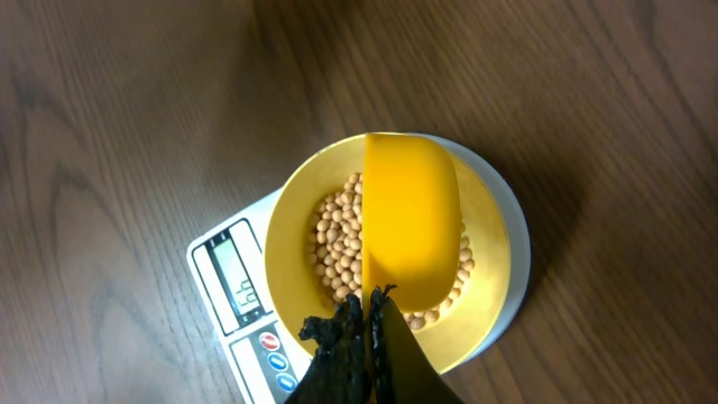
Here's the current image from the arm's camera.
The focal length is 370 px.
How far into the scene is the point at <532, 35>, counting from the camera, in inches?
Around 9.9 in.
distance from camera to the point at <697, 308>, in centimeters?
Around 21.6 cm.
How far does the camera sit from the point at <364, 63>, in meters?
Around 0.272 m.
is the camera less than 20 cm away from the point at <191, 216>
No.
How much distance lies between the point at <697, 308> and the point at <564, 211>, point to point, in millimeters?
Around 91 mm.
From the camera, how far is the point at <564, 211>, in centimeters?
Around 23.5 cm.
